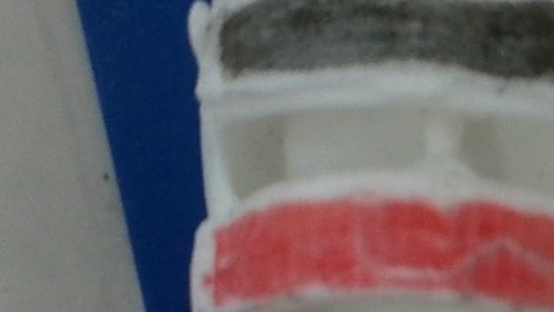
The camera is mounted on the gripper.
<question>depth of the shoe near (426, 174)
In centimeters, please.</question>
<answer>Roughly 8.8 cm.</answer>
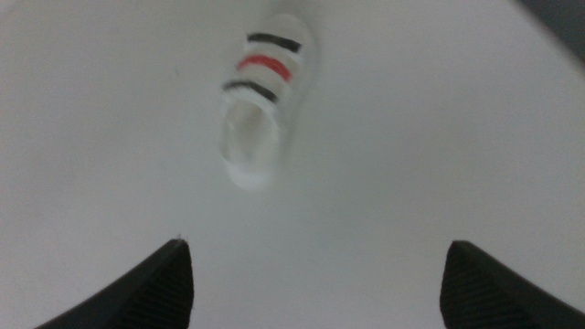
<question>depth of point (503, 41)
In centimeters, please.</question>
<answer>Roughly 28.4 cm.</answer>
